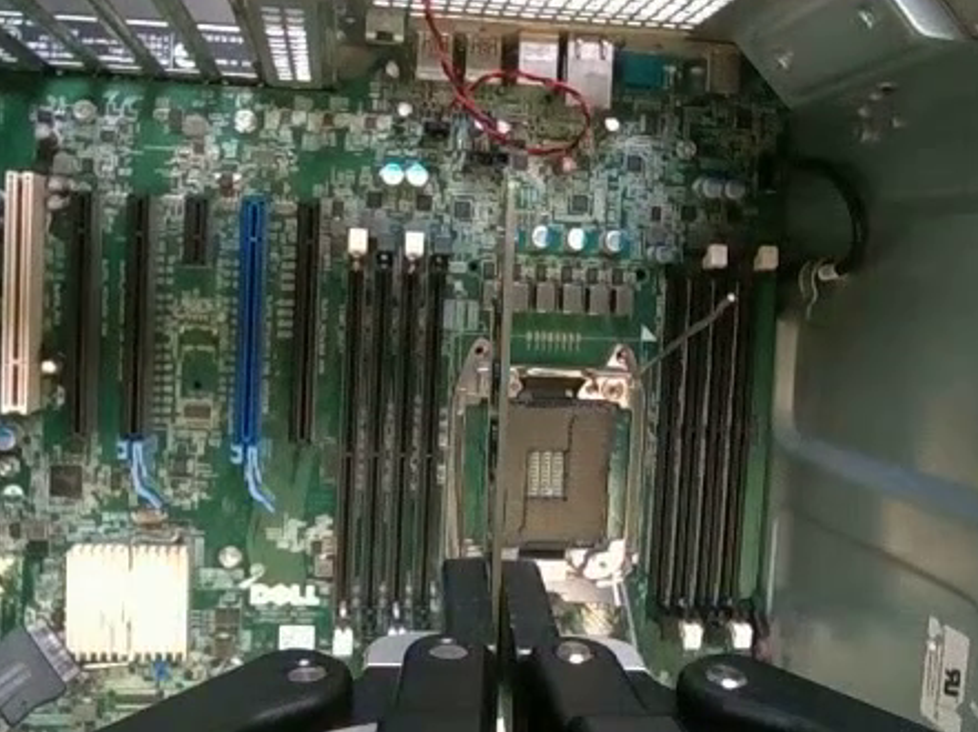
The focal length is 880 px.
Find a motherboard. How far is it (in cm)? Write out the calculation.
Pixel: (280, 349)
Edges: (347, 88), (361, 656)
Size in pixels = √((361 - 347)² + (656 - 88)²) = 568 px
Physical size ≈ 22.0 cm
Distance = focal length × physical size / size in pixels = 880 × 22.0 / 568 = 34.1 cm
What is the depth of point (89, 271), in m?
0.323
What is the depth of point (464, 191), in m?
0.337
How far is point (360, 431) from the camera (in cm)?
33.5
